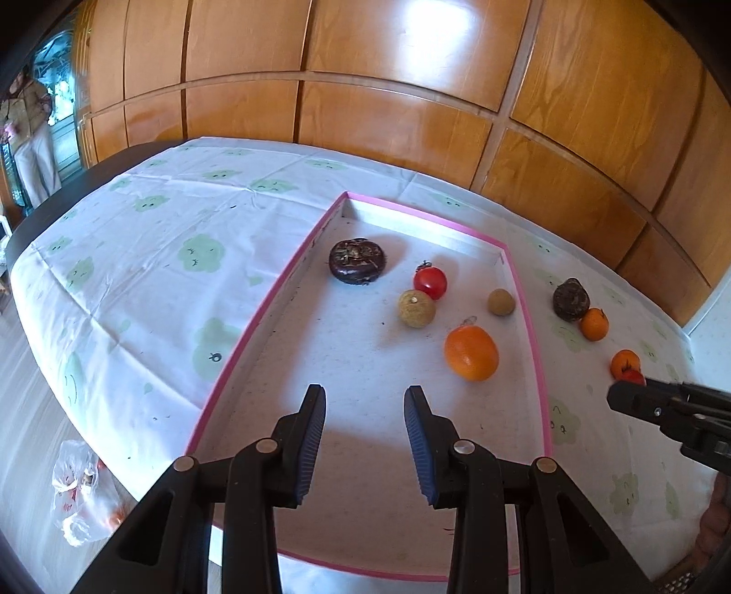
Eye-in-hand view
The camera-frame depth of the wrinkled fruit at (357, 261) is 21.2 centimetres.
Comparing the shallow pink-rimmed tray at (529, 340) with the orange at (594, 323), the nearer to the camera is the shallow pink-rimmed tray.
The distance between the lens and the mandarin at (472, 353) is 16.8 centimetres.
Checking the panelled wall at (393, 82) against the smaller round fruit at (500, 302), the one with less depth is the smaller round fruit.
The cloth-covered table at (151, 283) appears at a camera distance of 19.7 centimetres.
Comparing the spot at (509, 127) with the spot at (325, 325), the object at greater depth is the spot at (509, 127).
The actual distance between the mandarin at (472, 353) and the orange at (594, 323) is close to 21.3 centimetres.
